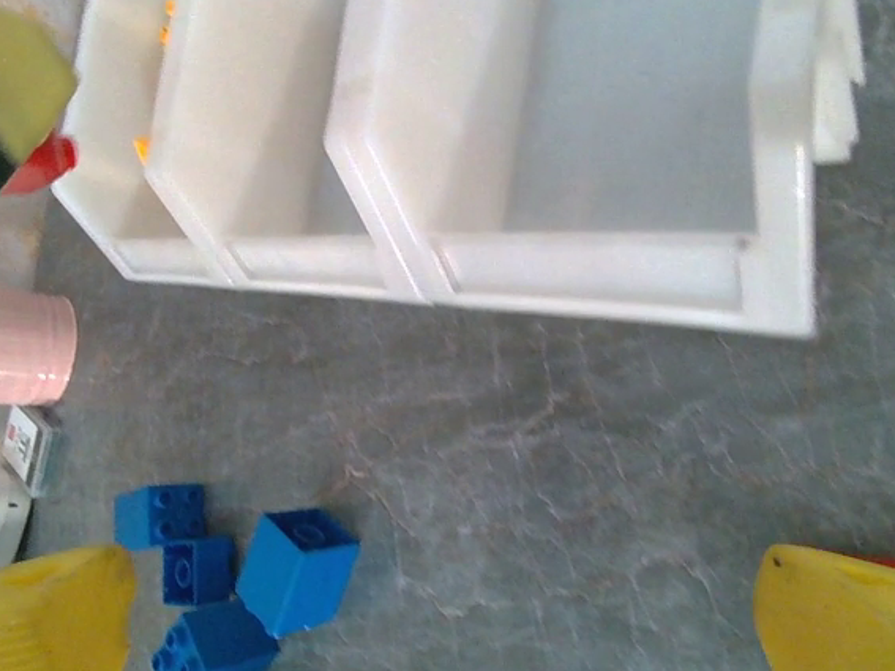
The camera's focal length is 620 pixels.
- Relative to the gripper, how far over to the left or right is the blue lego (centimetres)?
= left 6.0
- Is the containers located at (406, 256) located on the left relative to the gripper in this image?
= Yes
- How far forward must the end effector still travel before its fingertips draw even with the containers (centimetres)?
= 13.0
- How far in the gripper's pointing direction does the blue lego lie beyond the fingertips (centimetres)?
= 11.2
